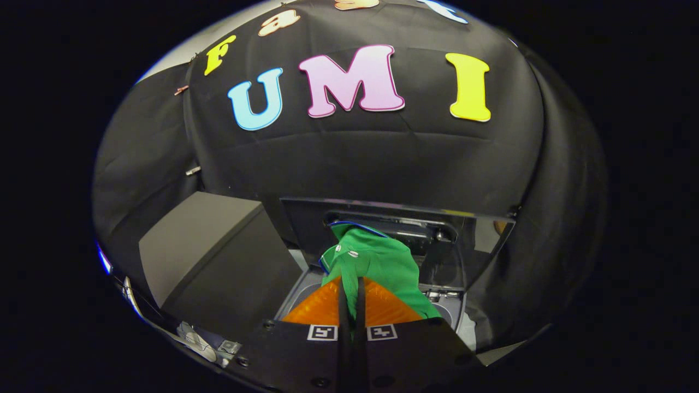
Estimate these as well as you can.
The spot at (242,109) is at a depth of 0.614 meters.
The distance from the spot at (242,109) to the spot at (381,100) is 0.663 meters.
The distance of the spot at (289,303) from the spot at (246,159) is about 0.836 meters.
